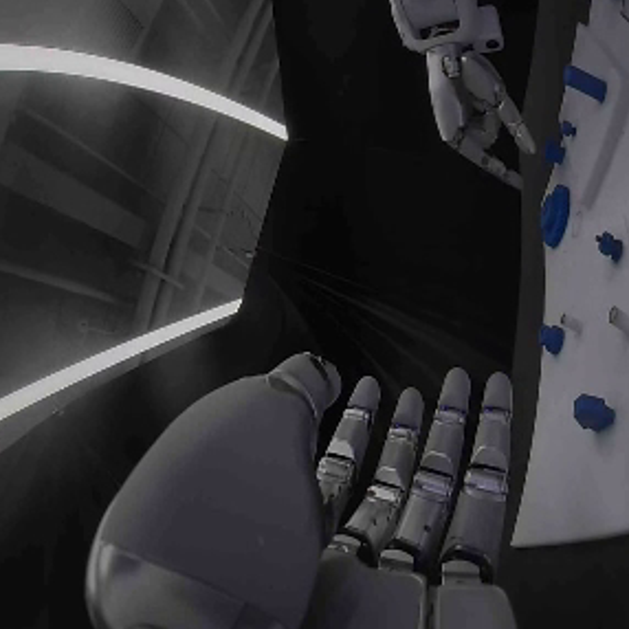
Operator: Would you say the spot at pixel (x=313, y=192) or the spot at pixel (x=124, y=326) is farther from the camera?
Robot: The spot at pixel (x=124, y=326)
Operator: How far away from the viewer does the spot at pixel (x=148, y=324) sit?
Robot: Roughly 2.07 metres
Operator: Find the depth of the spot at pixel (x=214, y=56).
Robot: Roughly 2.10 metres
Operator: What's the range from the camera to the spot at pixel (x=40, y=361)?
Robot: Roughly 1.47 metres
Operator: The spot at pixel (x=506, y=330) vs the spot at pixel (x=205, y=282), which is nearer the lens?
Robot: The spot at pixel (x=506, y=330)
